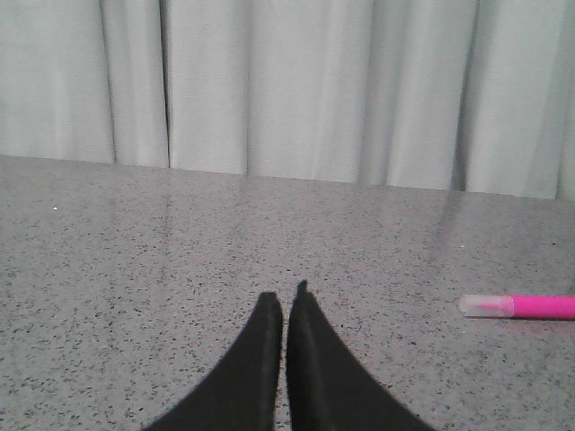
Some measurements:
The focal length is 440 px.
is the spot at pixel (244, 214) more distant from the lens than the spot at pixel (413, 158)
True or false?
false
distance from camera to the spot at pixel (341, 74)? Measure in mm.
563 mm
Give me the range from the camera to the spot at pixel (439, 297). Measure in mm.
342 mm
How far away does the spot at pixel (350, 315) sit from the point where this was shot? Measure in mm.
307 mm
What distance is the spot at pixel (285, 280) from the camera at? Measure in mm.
345 mm
